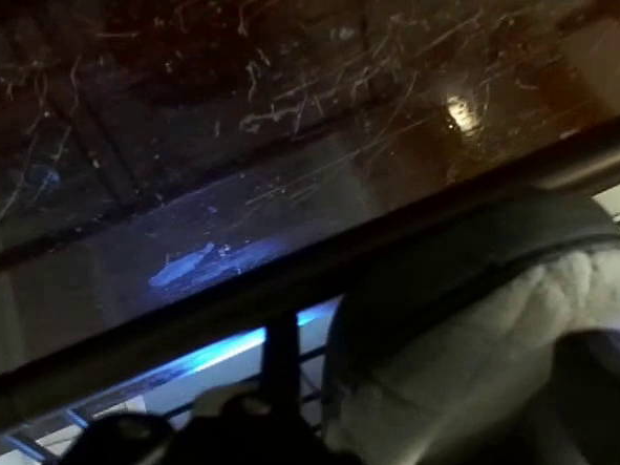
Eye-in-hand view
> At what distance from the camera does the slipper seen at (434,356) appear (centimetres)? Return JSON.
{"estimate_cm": 17.5}
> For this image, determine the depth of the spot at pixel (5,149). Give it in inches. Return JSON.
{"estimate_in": 12.2}
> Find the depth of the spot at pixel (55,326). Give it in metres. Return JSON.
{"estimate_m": 0.425}
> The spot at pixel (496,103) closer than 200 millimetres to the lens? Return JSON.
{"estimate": false}
